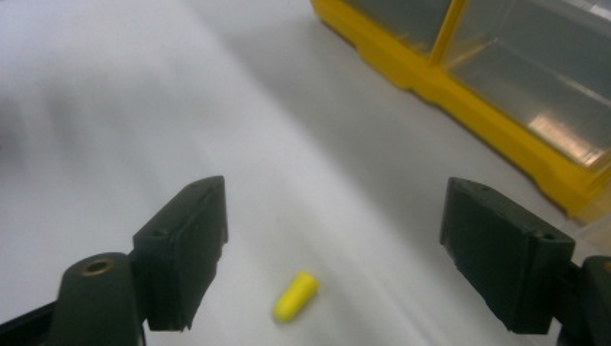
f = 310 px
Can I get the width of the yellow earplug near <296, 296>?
About 0.01 m across.

